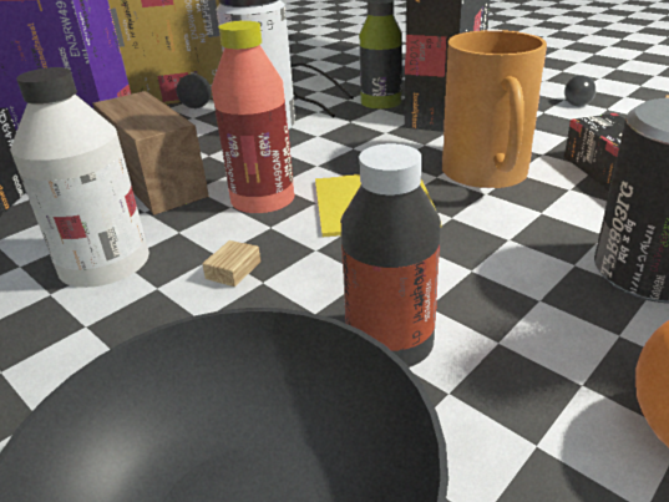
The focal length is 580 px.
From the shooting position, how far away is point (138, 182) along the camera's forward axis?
48.6 centimetres

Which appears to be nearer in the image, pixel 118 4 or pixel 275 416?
pixel 275 416

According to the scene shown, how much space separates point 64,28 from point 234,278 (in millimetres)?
289

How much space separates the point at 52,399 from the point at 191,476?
70 millimetres

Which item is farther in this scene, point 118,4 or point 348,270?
point 118,4

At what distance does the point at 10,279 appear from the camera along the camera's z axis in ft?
1.37

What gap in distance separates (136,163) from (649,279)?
0.38m

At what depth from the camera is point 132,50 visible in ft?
2.19

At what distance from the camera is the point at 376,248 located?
28.1 centimetres

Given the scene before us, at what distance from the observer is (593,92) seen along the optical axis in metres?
0.62

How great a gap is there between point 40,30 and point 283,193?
257mm

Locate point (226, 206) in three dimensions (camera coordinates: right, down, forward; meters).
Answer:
(-0.091, -0.038, 0.491)

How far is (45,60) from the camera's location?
52.1cm

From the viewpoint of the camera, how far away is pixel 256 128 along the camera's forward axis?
0.44 m

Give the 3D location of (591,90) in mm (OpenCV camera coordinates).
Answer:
(281, -176, 621)

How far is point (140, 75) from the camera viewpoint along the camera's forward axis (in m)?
0.68
